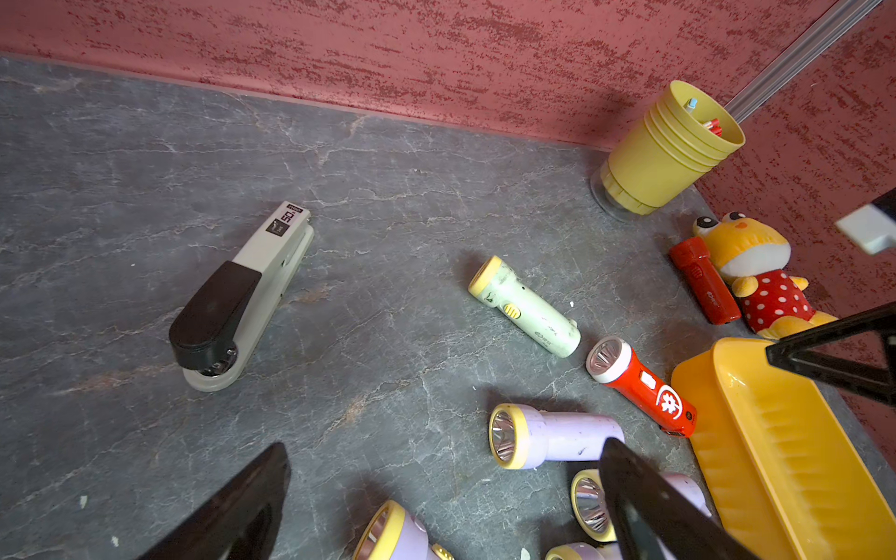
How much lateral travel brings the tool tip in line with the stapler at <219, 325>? Left 0.138 m
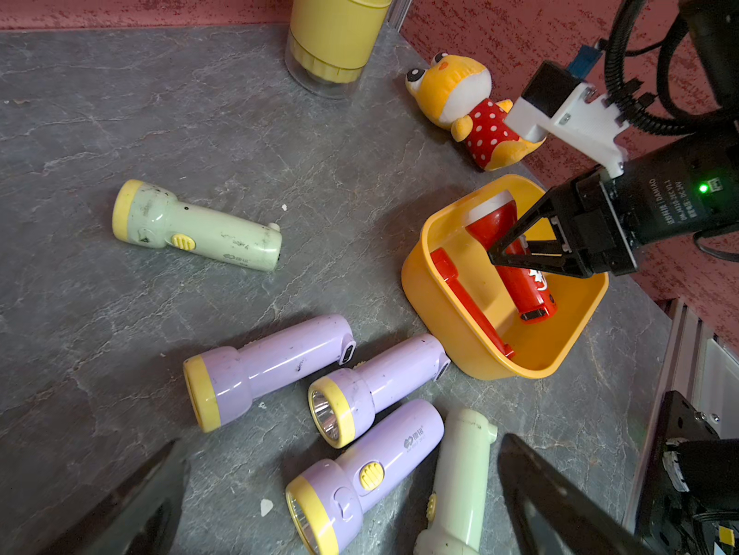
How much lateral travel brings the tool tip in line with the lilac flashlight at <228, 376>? Left 0.071 m
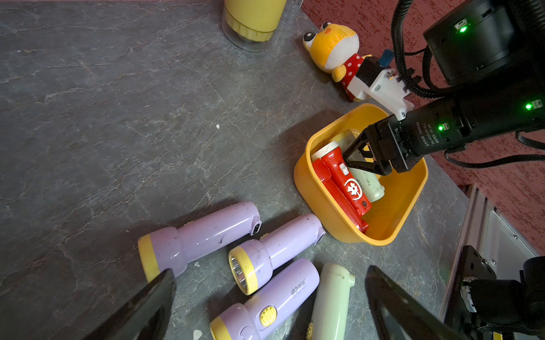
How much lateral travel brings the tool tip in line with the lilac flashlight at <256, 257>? Left 0.014 m
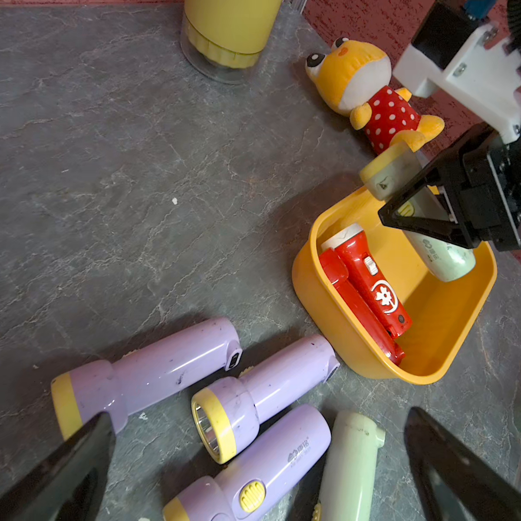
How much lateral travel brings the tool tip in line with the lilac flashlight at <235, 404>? Left 0.016 m
